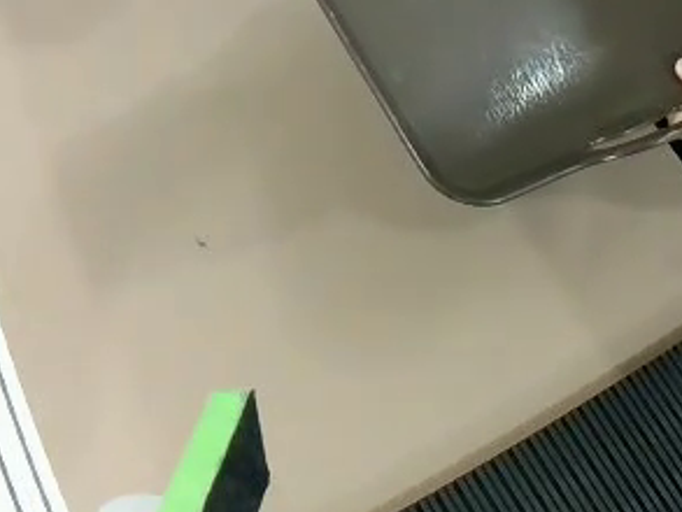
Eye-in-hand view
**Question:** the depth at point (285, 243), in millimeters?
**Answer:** Around 693 millimeters

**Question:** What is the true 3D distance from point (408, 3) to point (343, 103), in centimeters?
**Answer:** Around 20.7 centimeters

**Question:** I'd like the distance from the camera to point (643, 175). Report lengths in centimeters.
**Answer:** Around 70.6 centimeters

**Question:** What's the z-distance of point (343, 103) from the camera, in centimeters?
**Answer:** Around 74.1 centimeters

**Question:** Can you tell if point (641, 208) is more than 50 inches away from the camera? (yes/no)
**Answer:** No

